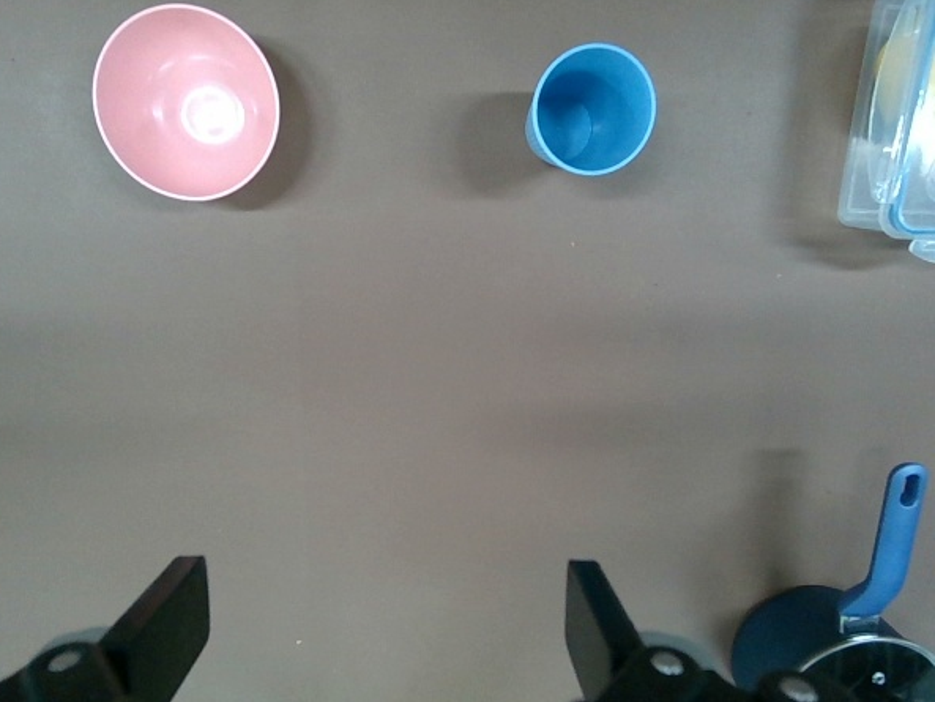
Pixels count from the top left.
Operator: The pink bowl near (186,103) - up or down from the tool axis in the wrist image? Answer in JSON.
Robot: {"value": "up"}
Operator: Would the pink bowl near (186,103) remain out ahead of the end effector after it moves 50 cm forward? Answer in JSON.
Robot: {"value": false}
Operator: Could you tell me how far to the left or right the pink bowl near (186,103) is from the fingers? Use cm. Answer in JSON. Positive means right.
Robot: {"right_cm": -18.2}
